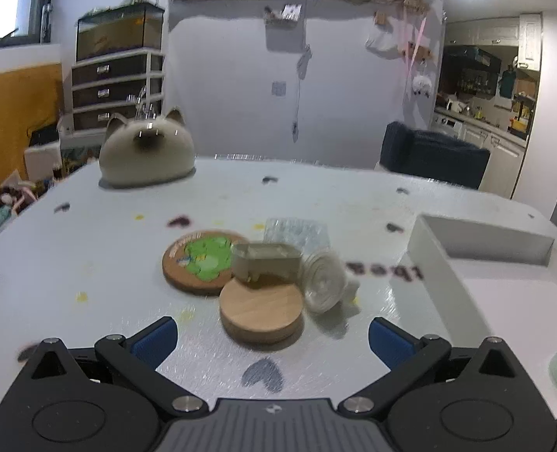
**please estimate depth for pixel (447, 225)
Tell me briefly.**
The camera is separated from pixel (447, 225) by 0.318m.

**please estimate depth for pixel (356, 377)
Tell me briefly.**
The camera is separated from pixel (356, 377) by 0.181m.

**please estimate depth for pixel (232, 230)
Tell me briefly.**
The camera is separated from pixel (232, 230) by 0.340m.

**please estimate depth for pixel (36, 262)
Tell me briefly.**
The camera is separated from pixel (36, 262) by 0.248m.

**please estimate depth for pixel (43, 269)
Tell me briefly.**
The camera is separated from pixel (43, 269) by 0.240m.

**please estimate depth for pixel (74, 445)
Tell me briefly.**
The camera is separated from pixel (74, 445) by 0.034m.

